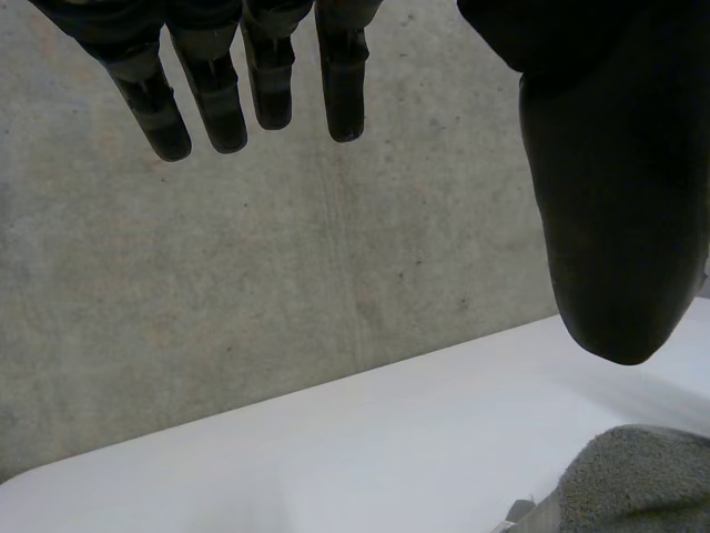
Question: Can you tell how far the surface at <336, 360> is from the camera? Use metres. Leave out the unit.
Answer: 0.748

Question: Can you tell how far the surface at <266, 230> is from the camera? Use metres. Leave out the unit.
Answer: 0.688

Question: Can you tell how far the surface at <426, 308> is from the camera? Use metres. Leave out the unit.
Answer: 0.786

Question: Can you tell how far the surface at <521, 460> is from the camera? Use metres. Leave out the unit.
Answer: 0.455

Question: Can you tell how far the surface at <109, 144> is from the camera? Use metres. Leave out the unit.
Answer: 0.610

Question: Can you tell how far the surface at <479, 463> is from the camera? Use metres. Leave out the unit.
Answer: 0.465

